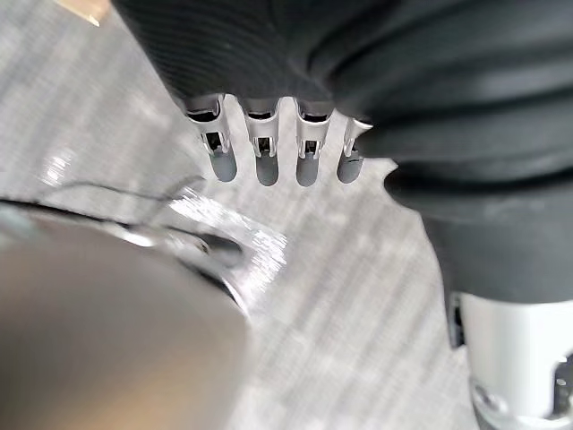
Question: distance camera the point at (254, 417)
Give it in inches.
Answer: Maybe 23.3 inches.

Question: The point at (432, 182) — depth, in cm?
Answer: Estimated at 6.4 centimetres.

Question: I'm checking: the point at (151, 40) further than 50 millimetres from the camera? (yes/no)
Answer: Yes

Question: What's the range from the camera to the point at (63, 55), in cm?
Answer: It's about 51.8 centimetres away.

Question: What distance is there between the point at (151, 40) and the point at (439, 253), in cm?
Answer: Straight line: 9.4 centimetres.

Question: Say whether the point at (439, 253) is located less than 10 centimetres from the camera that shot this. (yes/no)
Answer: Yes

